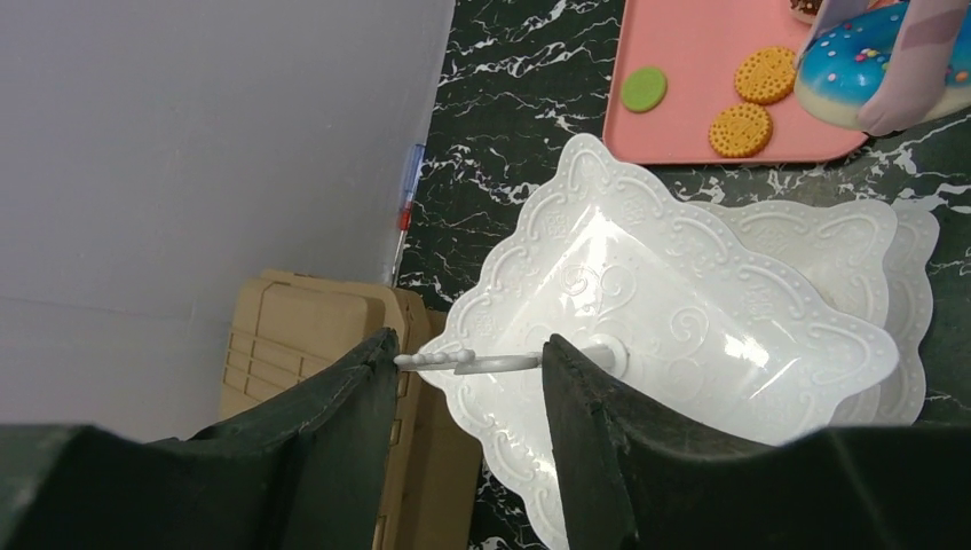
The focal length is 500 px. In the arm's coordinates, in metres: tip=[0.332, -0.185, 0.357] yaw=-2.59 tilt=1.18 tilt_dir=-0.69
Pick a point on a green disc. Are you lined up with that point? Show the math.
Green disc: at (645, 85)
Spot straight below the gripper: (719, 362)
Error right in the image: about -0.042 m
Error up in the image: about 0.267 m
Image right, in the arm's axes = (cos(yaw), sin(yaw)) = (cos(-2.59), sin(-2.59)) = (-0.852, -0.524)
Image up, in the arm's axes = (-sin(yaw), cos(yaw)) = (0.524, -0.852)
Move = error right * image right + error up * image up = -0.042 * (-0.852, -0.524) + 0.267 * (0.524, -0.852) = (0.176, -0.205) m
Goal = tip + move = (0.332, -0.185) + (0.176, -0.205) = (0.508, -0.390) m
Length of the move = sqrt(0.176^2 + (-0.205)^2) = 0.270 m
Lined up (within 0.02 m)? 0.270 >= 0.02, so no
